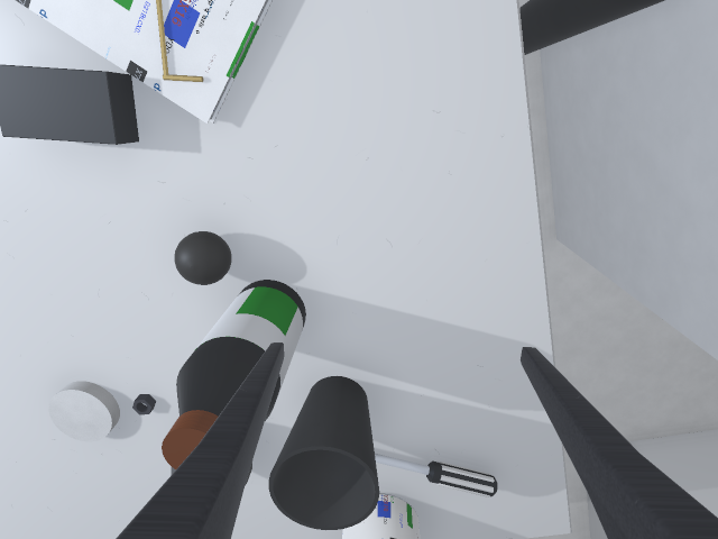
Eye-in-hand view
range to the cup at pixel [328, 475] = 33.5 centimetres
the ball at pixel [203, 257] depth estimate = 29.3 centimetres
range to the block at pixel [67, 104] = 27.0 centimetres
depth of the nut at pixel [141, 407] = 38.5 centimetres
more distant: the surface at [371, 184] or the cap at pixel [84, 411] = The cap at pixel [84, 411]
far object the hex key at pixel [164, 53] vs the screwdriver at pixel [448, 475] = The screwdriver
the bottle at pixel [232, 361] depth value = 23.4 centimetres
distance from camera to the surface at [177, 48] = 27.0 centimetres
